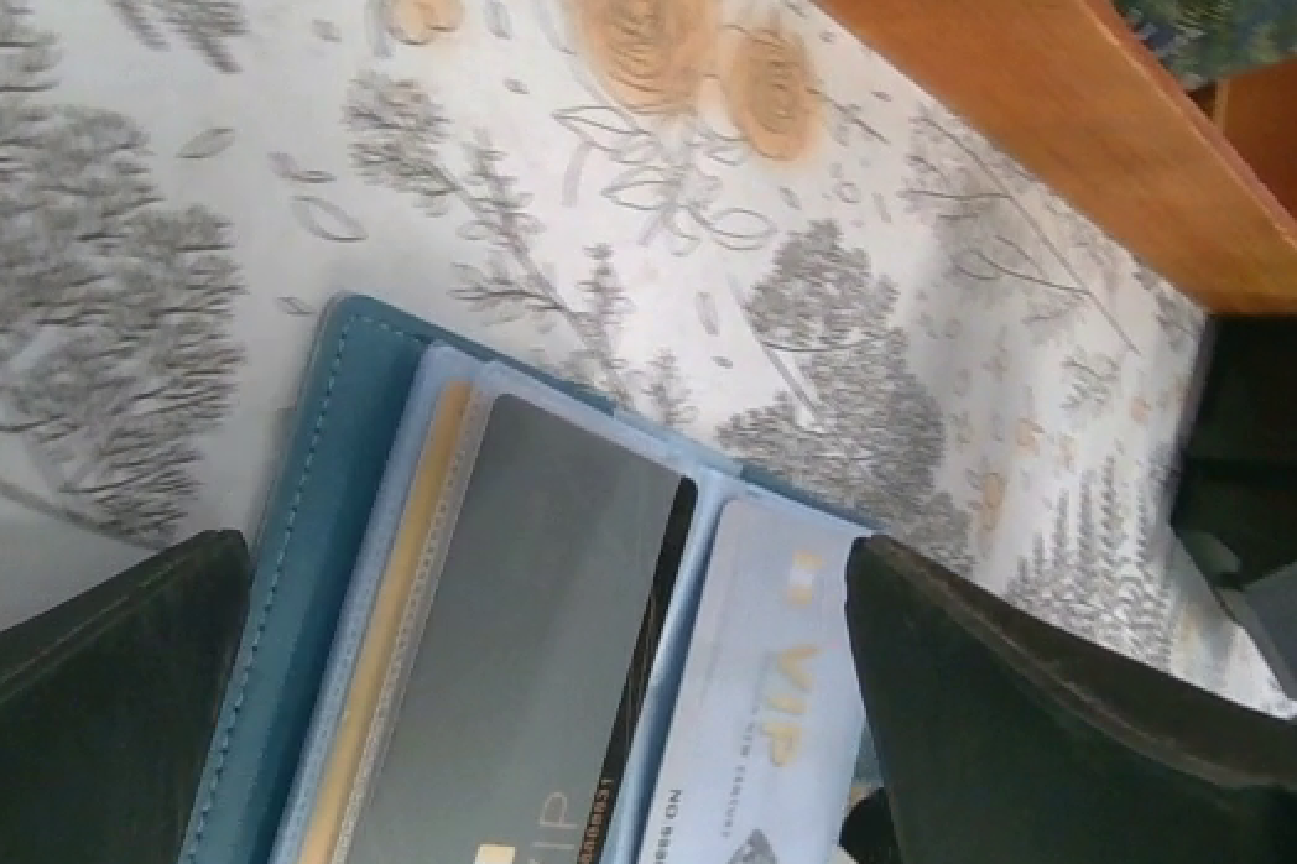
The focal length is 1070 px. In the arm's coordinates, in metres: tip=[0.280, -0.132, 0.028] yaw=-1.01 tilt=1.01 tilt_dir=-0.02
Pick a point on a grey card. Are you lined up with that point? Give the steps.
Grey card: pixel (478, 830)
Where the gripper would land if lowered vertically: (466, 536)
Offset right in the picture ≈ 0.002 m
Offset up in the picture ≈ -0.047 m
Picture right, in the arm's axes = (cos(yaw), sin(yaw)) = (cos(-1.01), sin(-1.01)) = (0.532, -0.847)
Picture up, in the arm's axes = (-sin(yaw), cos(yaw)) = (0.847, 0.532)
Move = offset right × picture right + offset up × picture up = 0.002 × (0.532, -0.847) + (-0.047) × (0.847, 0.532) = (-0.039, -0.027) m
Target = tip + move = (0.280, -0.132) + (-0.039, -0.027) = (0.241, -0.159) m
Distance to move = √((-0.039)² + (-0.027)²) = 0.047 m
Lined up (within 0.02 m)? 0.047 ≥ 0.02, so no
